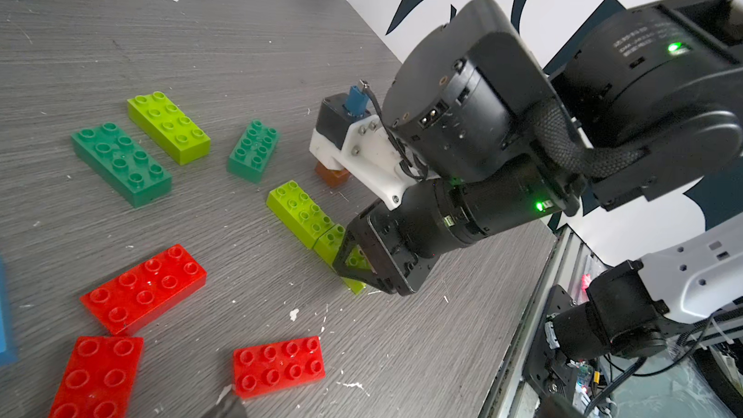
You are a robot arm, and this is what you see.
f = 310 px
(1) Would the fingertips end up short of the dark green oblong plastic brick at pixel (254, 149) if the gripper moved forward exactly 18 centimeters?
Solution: yes
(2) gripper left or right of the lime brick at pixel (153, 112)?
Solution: right
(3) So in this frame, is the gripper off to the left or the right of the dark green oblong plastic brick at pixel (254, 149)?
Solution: right
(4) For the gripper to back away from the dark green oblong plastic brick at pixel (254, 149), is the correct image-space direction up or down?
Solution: down
